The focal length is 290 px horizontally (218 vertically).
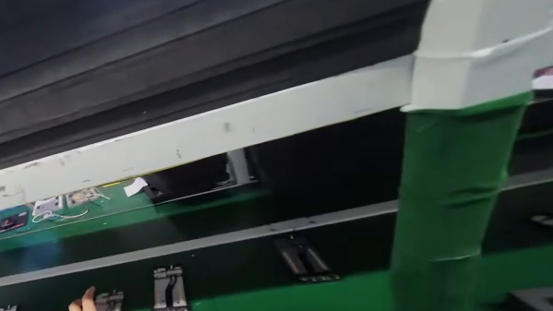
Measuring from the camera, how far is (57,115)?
0.219 m

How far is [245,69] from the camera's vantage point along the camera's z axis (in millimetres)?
270

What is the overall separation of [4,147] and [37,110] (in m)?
0.063

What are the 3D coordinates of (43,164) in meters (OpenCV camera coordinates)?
(-0.197, 0.000, 0.222)

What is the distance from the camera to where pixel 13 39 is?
0.623 feet

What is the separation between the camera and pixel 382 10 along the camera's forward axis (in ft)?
0.957

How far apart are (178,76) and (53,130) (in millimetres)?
125

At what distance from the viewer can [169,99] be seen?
0.842 feet

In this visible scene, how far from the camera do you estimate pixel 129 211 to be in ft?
3.059

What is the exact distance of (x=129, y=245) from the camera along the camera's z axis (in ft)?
3.352

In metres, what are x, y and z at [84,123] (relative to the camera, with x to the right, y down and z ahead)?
(-0.155, -0.047, 0.237)

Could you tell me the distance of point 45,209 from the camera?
3.243 feet

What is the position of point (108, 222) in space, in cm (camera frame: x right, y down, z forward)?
(-50.4, 27.9, 87.4)

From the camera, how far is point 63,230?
840mm
